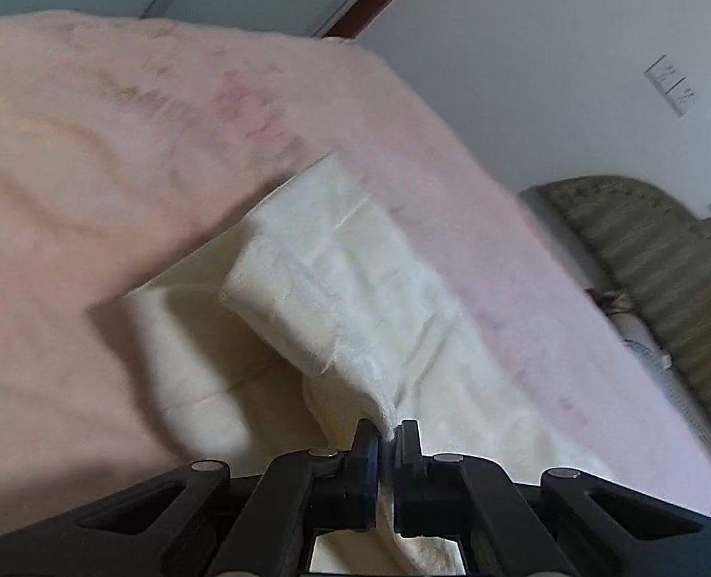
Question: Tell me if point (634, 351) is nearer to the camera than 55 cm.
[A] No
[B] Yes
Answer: A

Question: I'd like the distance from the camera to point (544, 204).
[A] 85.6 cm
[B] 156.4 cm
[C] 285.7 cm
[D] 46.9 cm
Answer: B

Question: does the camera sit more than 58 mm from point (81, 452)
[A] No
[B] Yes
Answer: B

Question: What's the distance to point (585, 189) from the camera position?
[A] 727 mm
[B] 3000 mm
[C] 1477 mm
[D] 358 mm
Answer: C

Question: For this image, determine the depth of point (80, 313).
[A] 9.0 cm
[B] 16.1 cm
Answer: B

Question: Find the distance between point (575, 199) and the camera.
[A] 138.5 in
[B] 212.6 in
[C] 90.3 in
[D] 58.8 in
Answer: D

